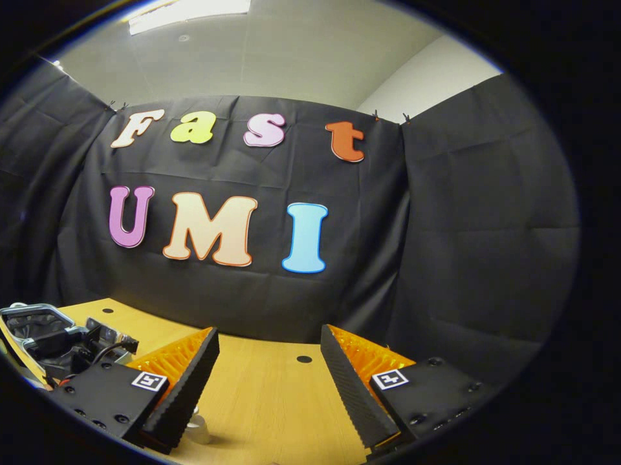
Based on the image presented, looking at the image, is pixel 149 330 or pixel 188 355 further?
pixel 149 330

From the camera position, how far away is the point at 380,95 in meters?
1.664

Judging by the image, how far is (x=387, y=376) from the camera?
0.072 meters

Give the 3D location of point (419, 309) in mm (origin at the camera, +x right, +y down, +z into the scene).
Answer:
(480, 354, 742)

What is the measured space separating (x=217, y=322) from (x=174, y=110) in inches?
52.41

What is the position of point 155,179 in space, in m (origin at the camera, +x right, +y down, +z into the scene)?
(-0.695, -0.289, 0.729)

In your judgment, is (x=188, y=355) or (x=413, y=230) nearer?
(x=188, y=355)

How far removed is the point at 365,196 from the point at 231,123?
783 millimetres

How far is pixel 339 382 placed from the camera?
0.308 feet

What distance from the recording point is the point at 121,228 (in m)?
0.649

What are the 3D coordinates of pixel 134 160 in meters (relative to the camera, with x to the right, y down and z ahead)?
(-0.866, -0.439, 0.707)

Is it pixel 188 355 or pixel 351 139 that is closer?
pixel 188 355

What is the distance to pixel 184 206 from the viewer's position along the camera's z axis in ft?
2.463

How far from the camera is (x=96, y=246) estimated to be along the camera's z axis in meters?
0.606

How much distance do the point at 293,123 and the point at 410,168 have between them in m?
0.664

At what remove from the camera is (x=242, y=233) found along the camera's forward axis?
0.805 meters

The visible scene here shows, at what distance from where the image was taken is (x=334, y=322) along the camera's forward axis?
856 mm

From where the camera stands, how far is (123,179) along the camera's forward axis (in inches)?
26.77

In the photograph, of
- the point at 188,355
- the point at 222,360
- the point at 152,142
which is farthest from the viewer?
the point at 152,142

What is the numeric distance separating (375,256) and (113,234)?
1237 millimetres

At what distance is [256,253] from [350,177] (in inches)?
22.88

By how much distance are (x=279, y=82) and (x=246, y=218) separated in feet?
7.103

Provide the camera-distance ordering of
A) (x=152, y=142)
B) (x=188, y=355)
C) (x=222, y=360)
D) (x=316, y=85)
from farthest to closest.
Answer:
(x=316, y=85)
(x=152, y=142)
(x=222, y=360)
(x=188, y=355)
